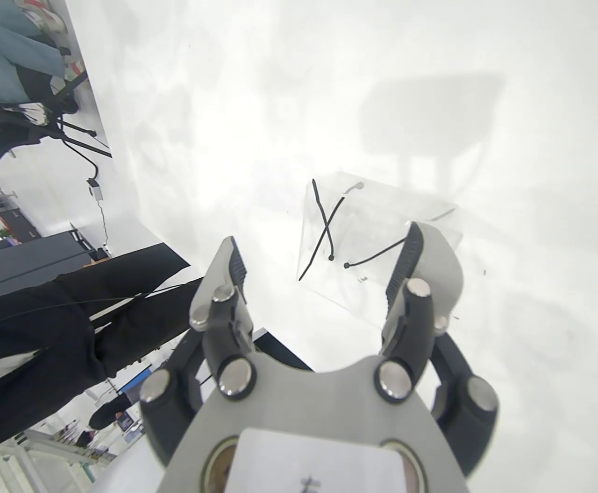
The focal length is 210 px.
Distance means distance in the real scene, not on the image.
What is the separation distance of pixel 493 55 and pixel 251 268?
0.934 ft

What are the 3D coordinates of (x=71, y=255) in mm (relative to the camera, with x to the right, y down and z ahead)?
(-4104, 406, 3474)

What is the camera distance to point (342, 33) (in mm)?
127

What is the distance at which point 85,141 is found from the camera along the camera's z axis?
1.997 meters

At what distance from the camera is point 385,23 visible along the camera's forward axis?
115mm

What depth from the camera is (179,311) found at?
735 mm

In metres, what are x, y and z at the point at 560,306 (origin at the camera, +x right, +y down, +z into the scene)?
(0.145, 0.045, 0.124)

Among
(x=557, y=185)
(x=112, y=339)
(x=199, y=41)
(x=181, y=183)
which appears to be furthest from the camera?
(x=112, y=339)

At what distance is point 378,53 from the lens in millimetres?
122

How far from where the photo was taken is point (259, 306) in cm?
31.0

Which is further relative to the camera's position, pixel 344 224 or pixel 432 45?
pixel 344 224

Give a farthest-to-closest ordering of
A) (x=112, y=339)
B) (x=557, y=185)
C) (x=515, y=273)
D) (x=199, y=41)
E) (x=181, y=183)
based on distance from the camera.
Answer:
1. (x=112, y=339)
2. (x=181, y=183)
3. (x=199, y=41)
4. (x=515, y=273)
5. (x=557, y=185)

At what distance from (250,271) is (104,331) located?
27.69 inches

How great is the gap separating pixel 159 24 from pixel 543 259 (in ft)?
1.175

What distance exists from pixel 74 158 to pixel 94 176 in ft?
1.404

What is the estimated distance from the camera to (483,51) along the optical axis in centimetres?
10.1

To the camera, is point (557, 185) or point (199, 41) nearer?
point (557, 185)

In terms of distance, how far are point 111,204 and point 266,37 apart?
137.50 inches

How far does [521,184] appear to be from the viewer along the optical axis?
11.2 centimetres

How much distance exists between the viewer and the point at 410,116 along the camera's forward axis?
0.125 metres

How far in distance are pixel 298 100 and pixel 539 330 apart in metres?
0.228

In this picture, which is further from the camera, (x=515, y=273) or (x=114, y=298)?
(x=114, y=298)

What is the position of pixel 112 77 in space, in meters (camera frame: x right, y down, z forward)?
(-0.264, -0.198, 0.269)
